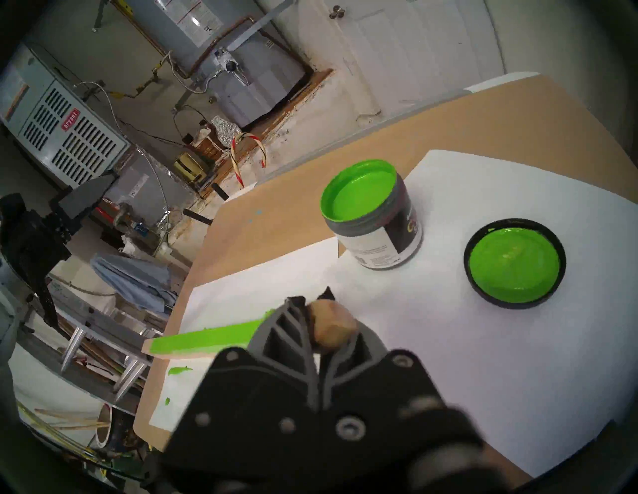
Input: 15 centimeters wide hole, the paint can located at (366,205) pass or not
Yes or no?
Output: yes
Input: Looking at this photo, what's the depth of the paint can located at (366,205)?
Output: 18.6 centimeters
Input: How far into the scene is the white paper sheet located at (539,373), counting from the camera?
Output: 11.7 centimeters
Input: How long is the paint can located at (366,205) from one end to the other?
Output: 9.9 centimeters
